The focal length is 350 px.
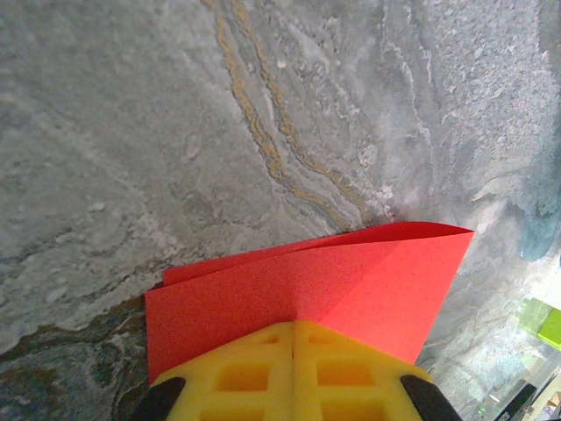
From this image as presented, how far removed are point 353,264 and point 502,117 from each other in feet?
0.270

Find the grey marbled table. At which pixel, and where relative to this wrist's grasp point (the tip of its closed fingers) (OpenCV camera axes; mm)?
[176,132], offset (-19, -48, -37)

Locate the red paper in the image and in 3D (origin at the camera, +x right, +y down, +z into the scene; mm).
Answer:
(351, 281), at (18, 19, 94)

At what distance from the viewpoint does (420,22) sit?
3.13 inches

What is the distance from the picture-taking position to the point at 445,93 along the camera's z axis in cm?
9.6

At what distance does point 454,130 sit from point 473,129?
0.040 feet

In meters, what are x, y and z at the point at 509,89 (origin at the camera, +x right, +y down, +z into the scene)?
(0.078, -0.042, 0.117)

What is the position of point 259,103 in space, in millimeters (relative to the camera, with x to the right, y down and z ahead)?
(-5, -20, 62)

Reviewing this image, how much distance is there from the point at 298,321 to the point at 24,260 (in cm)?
6.1

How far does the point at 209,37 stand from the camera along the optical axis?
5.3 cm

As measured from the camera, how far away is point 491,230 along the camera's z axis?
0.512 ft

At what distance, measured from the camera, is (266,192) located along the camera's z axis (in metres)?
0.071

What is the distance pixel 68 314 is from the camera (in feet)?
0.183

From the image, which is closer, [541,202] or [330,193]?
[330,193]

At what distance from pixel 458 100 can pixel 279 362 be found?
88mm

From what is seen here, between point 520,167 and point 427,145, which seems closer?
point 427,145

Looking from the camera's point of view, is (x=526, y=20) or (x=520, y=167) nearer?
(x=526, y=20)

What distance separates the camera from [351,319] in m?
0.101

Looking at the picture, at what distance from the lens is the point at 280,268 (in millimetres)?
79
